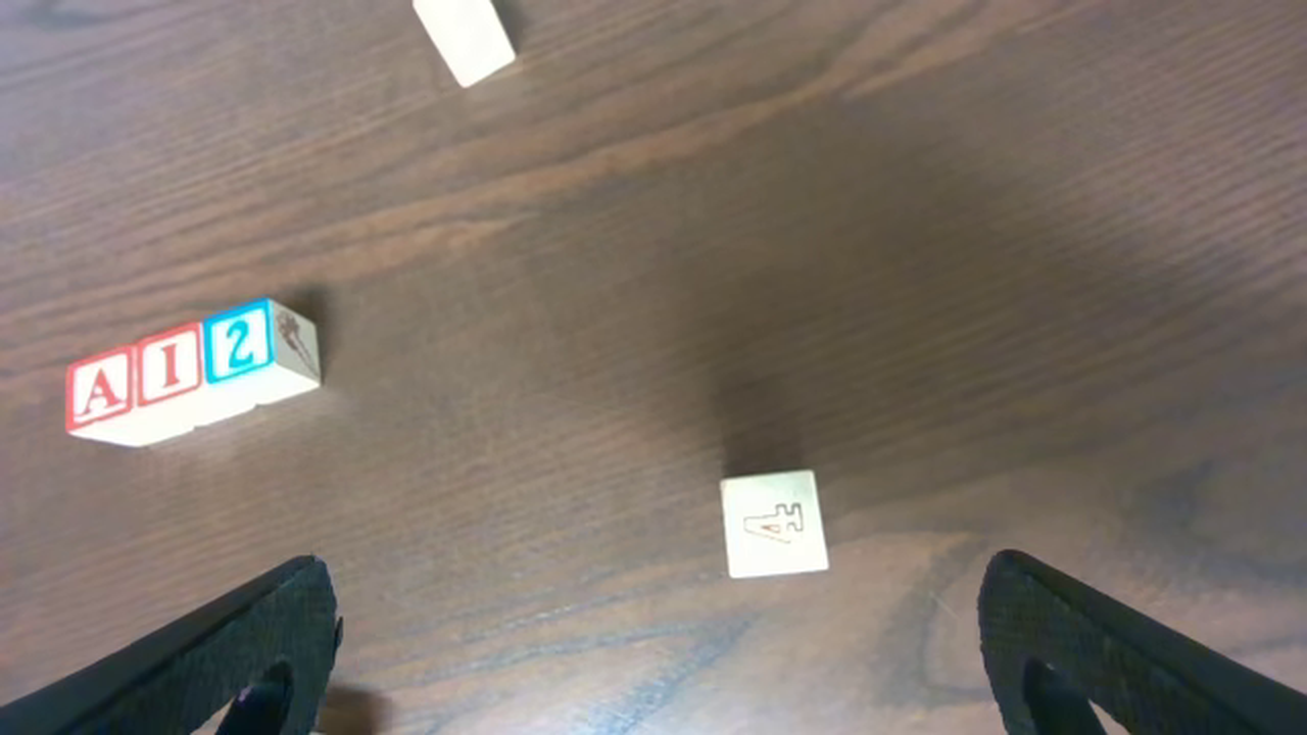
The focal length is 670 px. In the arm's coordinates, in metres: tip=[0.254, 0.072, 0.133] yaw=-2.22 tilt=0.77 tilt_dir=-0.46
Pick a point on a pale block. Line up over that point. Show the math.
Pale block: pixel (775, 523)
Spot straight below the gripper: (722, 598)
Gap right in the image ≈ 0.019 m
Gap up in the image ≈ 0.022 m
Image right, in the arm's axes = (cos(yaw), sin(yaw)) = (cos(-2.22), sin(-2.22)) = (-0.605, -0.797)
Image up, in the arm's axes = (-sin(yaw), cos(yaw)) = (0.797, -0.605)
Move = gap right × image right + gap up × image up = 0.019 × (-0.605, -0.797) + 0.022 × (0.797, -0.605) = (0.006, -0.028) m
Target = tip + move = (0.254, 0.072) + (0.006, -0.028) = (0.260, 0.044) m
Distance to move = √(0.006² + (-0.028)²) = 0.029 m
Already lined up (within 0.02 m)? 0.029 ≥ 0.02, so no
